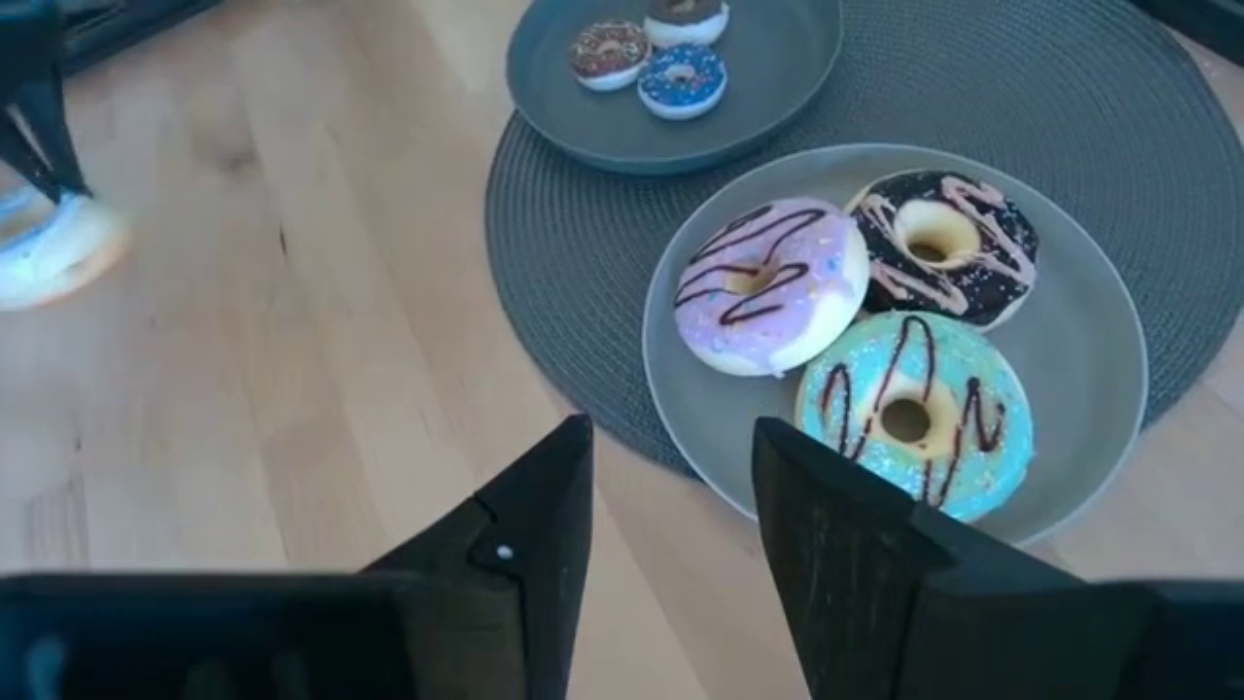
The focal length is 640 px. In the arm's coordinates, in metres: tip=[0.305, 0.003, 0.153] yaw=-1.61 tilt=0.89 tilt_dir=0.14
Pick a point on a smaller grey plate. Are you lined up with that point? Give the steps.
Smaller grey plate: at (780, 78)
Where the gripper would land if it went straight down: (737, 598)
Error right in the image ≈ 0.048 m
Error up in the image ≈ 0.275 m
Image right, in the arm's axes = (cos(yaw), sin(yaw)) = (cos(-1.61), sin(-1.61)) = (-0.039, -0.999)
Image up, in the arm's axes = (-sin(yaw), cos(yaw)) = (0.999, -0.039)
Move = error right × image right + error up × image up = 0.048 × (-0.039, -0.999) + 0.275 × (0.999, -0.039) = (0.273, -0.059) m
New position = tip + move = (0.305, 0.003) + (0.273, -0.059) = (0.578, -0.056) m
Length of the move = √(0.273² + (-0.059)²) = 0.279 m
Lined up (within 0.02 m)? 0.279 ≥ 0.02, so no
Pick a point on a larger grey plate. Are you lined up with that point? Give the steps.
Larger grey plate: at (1089, 350)
Where the gripper would land if it went straight down: (737, 598)
Error right in the image ≈ 0.149 m
Error up in the image ≈ 0.088 m
Image right, in the arm's axes = (cos(yaw), sin(yaw)) = (cos(-1.61), sin(-1.61)) = (-0.039, -0.999)
Image up, in the arm's axes = (-sin(yaw), cos(yaw)) = (0.999, -0.039)
Move = error right × image right + error up × image up = 0.149 × (-0.039, -0.999) + 0.088 × (0.999, -0.039) = (0.082, -0.152) m
New position = tip + move = (0.305, 0.003) + (0.082, -0.152) = (0.387, -0.149) m
Length of the move = √(0.082² + (-0.152)²) = 0.173 m
Lined up (within 0.02 m)? 0.173 ≥ 0.02, so no
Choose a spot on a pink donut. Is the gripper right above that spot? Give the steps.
Pink donut: at (766, 282)
Where the gripper would land if it went straight down: (737, 598)
Error right in the image ≈ 0.024 m
Error up in the image ≈ 0.112 m
Image right, in the arm's axes = (cos(yaw), sin(yaw)) = (cos(-1.61), sin(-1.61)) = (-0.039, -0.999)
Image up, in the arm's axes = (-sin(yaw), cos(yaw)) = (0.999, -0.039)
Move = error right × image right + error up × image up = 0.024 × (-0.039, -0.999) + 0.112 × (0.999, -0.039) = (0.111, -0.028) m
New position = tip + move = (0.305, 0.003) + (0.111, -0.028) = (0.416, -0.025) m
Length of the move = √(0.111² + (-0.028)²) = 0.114 m
Lined up (within 0.02 m)? 0.114 ≥ 0.02, so no
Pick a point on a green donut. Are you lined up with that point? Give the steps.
Green donut: at (910, 413)
Where the gripper would land if it went straight down: (737, 598)
Error right in the image ≈ 0.073 m
Error up in the image ≈ 0.063 m
Image right, in the arm's axes = (cos(yaw), sin(yaw)) = (cos(-1.61), sin(-1.61)) = (-0.039, -0.999)
Image up, in the arm's axes = (-sin(yaw), cos(yaw)) = (0.999, -0.039)
Move = error right × image right + error up × image up = 0.073 × (-0.039, -0.999) + 0.063 × (0.999, -0.039) = (0.060, -0.075) m
New position = tip + move = (0.305, 0.003) + (0.060, -0.075) = (0.365, -0.072) m
Length of the move = √(0.060² + (-0.075)²) = 0.096 m
Lined up (within 0.02 m)? 0.096 ≥ 0.02, so no
